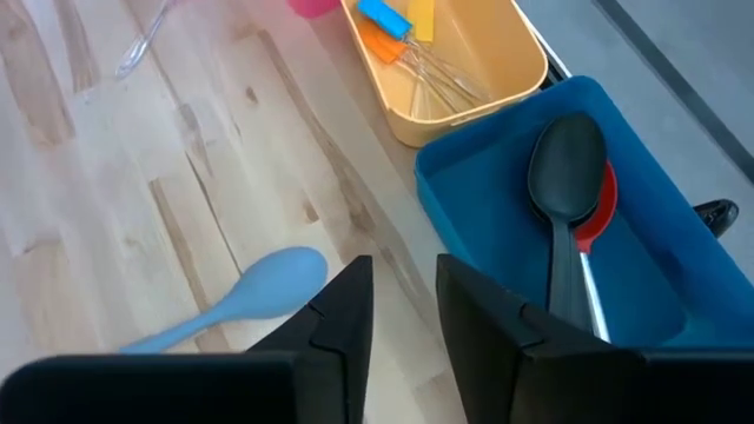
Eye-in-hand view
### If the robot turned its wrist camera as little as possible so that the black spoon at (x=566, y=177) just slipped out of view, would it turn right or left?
Left.

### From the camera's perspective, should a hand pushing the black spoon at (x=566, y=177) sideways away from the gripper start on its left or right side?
Left.

